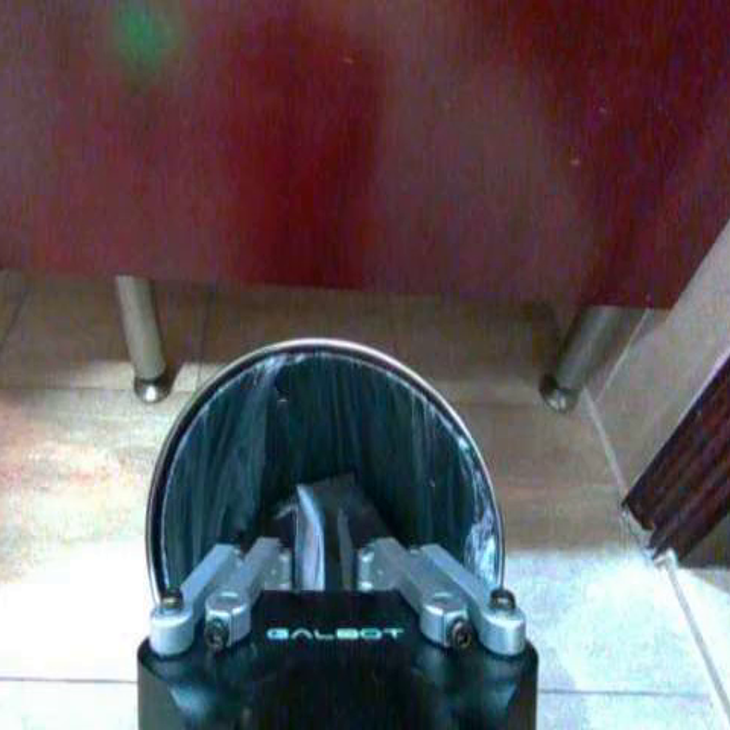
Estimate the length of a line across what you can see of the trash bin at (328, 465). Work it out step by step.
Physical size ≈ 22.0 cm
Opposite edges: (156, 472), (481, 459)
Apparent size = √((481 - 156)² + (472 - 459)²) = 325 px
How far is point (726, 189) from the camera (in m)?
0.478
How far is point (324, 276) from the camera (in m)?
0.538
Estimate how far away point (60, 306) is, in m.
0.785
